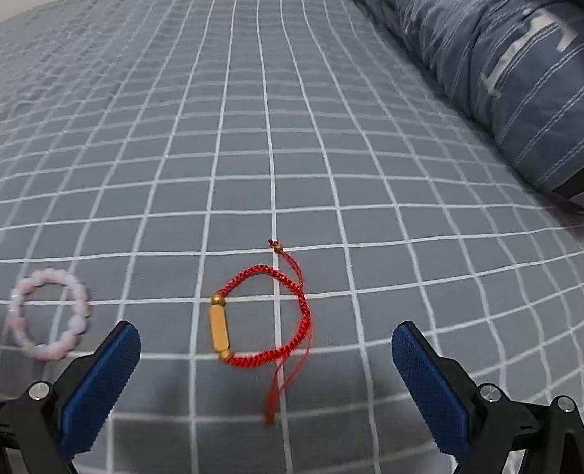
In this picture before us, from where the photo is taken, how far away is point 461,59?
331 millimetres

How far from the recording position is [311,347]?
0.177 meters

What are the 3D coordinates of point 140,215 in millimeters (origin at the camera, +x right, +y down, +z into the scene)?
(-118, -17, 226)

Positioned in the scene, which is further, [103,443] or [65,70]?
[65,70]

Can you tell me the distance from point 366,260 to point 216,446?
15.5 centimetres

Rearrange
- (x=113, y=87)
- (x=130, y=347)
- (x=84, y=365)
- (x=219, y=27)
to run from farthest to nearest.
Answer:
(x=219, y=27), (x=113, y=87), (x=130, y=347), (x=84, y=365)

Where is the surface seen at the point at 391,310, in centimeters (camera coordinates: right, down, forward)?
(6.5, 4.7, 19.4)

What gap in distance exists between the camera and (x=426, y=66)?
1.509 ft

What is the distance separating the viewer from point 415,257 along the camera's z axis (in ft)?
0.725

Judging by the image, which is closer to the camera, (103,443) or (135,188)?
(103,443)

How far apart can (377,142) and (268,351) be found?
0.794 ft

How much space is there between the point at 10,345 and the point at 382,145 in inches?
14.87

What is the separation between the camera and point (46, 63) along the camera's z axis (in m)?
0.409

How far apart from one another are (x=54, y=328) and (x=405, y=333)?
0.207 meters

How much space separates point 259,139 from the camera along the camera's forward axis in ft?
0.973

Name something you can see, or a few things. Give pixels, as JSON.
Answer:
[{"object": "pink bracelet", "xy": [50, 319]}, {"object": "rolled blue striped duvet", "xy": [531, 35]}, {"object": "red cord bracelet", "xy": [263, 321]}]

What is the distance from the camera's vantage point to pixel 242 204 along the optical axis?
0.242 metres

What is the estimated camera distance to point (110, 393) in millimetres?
76
